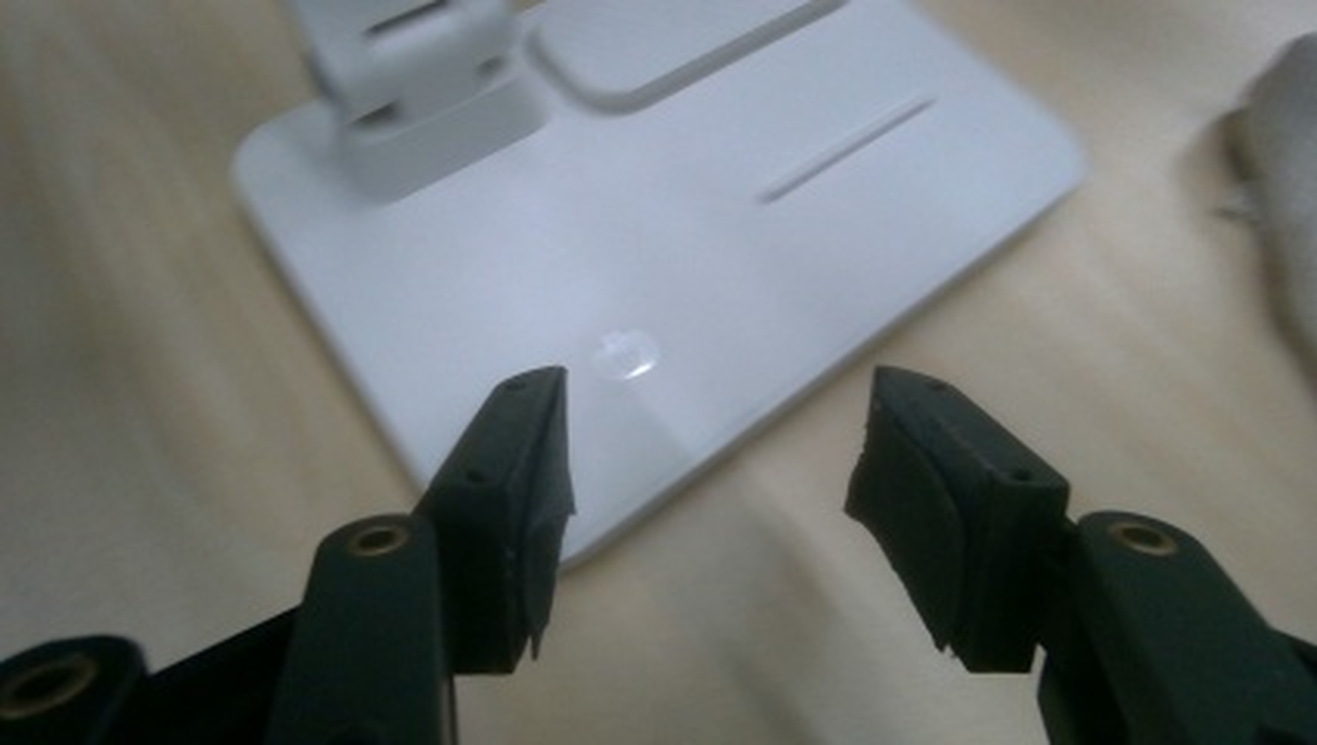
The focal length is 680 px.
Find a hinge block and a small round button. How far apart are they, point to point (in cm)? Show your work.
Hinge block: at (420, 79), depth ≈ 13.2 cm
Small round button: at (622, 355), depth ≈ 13.2 cm
Gap across the image ≈ 6.7 cm
Depth gap = 13.2 − 13.2 = 0.0 cm
Total distance = √(gap across the image² + depth gap²) = √(6.7² + 0.0²) = 6.7 cm
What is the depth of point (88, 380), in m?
0.143
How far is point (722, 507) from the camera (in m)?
0.134
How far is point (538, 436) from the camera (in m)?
0.078
